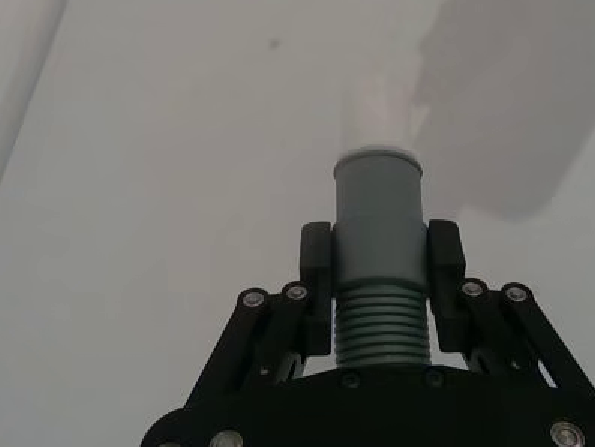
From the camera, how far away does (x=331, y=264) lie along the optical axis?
154 mm

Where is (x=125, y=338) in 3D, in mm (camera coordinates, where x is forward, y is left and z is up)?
(251, 69, -46)

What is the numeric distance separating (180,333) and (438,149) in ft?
0.415

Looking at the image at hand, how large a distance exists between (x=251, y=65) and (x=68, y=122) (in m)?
0.095

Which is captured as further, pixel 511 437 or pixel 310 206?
pixel 310 206

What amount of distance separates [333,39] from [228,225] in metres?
0.102

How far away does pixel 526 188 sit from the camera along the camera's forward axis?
0.218 metres

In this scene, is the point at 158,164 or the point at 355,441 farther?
the point at 158,164

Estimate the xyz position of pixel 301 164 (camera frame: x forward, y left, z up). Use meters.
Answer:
(0.253, -0.002, 0.026)

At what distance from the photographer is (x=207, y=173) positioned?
10.39 inches

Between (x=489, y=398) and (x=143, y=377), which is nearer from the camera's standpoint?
(x=489, y=398)

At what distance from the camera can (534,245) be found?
0.209m

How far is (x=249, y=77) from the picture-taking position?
27.9cm

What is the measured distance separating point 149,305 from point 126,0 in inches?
6.75

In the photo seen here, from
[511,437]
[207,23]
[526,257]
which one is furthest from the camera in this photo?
[207,23]

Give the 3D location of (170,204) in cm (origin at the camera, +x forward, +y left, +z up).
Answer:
(26.4, 5.5, 0.9)

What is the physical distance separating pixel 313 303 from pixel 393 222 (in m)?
0.030

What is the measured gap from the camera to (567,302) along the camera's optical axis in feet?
0.651

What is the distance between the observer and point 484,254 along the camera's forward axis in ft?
0.701

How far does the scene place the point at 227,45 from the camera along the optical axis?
0.951 feet

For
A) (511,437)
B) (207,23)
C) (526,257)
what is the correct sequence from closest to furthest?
(511,437) < (526,257) < (207,23)

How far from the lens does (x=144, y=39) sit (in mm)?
305
